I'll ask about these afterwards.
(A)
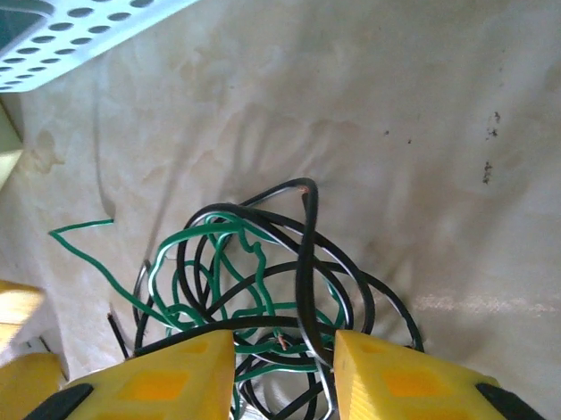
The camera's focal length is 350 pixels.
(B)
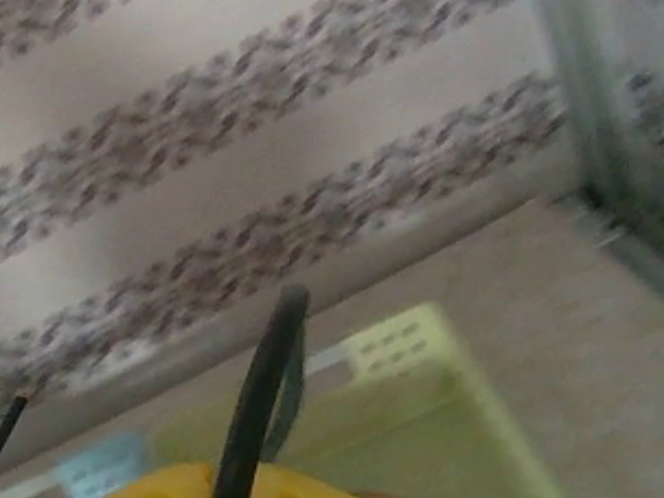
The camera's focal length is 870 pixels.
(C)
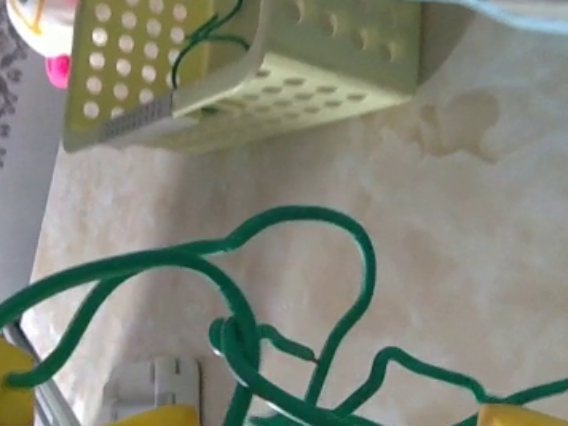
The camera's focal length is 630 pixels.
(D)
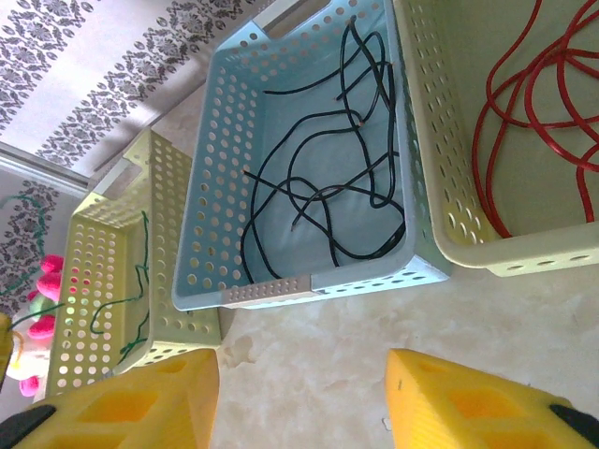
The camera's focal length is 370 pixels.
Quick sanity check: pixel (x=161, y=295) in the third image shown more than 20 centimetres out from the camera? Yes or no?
Yes.
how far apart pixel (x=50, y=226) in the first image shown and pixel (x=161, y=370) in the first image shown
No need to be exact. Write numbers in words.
Twenty-six centimetres.
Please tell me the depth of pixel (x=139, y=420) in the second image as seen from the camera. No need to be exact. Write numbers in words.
Seventy-one centimetres.
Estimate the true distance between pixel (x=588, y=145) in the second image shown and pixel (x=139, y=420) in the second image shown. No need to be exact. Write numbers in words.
Forty-three centimetres.
